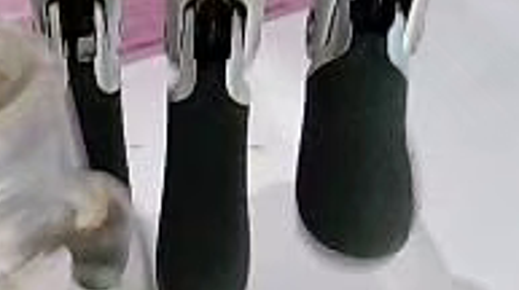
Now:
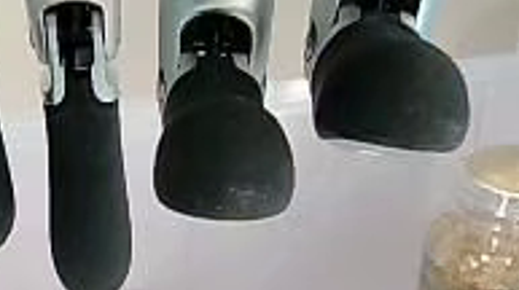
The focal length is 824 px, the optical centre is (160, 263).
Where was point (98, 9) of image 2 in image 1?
on the gripper
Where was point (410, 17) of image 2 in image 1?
on the gripper
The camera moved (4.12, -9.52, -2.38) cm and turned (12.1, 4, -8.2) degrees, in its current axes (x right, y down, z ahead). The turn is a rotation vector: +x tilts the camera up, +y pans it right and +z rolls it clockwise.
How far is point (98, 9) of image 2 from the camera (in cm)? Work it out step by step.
Match in image 1: it moves with the camera, so can't triangulate
Estimated depth ≈ 12.1 cm
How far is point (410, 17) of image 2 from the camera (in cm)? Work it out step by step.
Match in image 1: it moves with the camera, so can't triangulate
Estimated depth ≈ 10.9 cm
